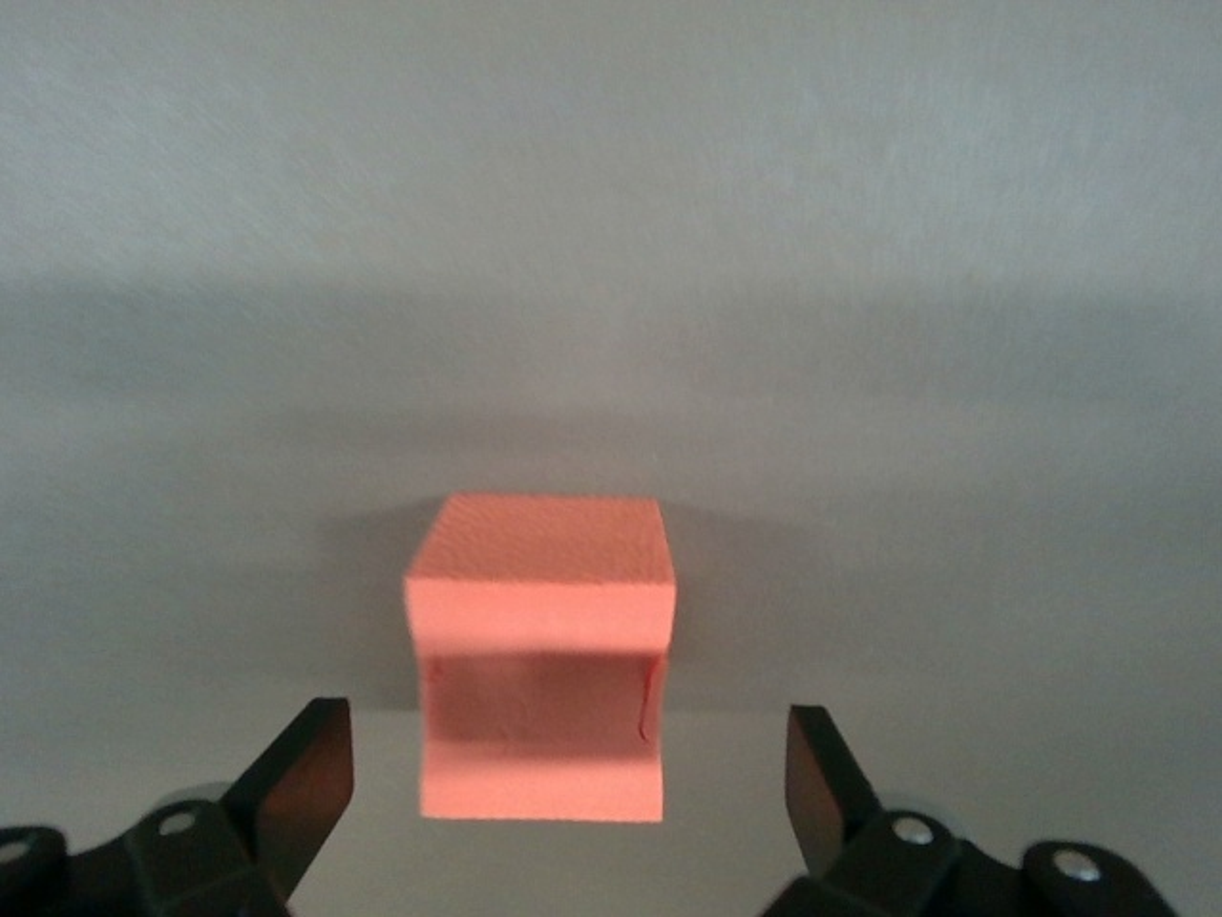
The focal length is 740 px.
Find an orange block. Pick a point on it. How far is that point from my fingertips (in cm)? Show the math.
Where the fingertips would meet: at (570, 746), depth ≈ 16.4 cm
Orange block: at (545, 660), depth ≈ 15.9 cm
Forward = object depth - fingertip depth = 15.9 - 16.4 = -0.5 cm
Right of the fingertips ≈ -0.5 cm
Down from the fingertips ≈ -2.1 cm
Straight-line distance = √(forward² + right² + down²) = √((-0.5)² + (-0.5)² + (-2.1)²) = 2.2 cm
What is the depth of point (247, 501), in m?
0.207
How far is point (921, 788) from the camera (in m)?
0.236
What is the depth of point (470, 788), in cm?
16.3
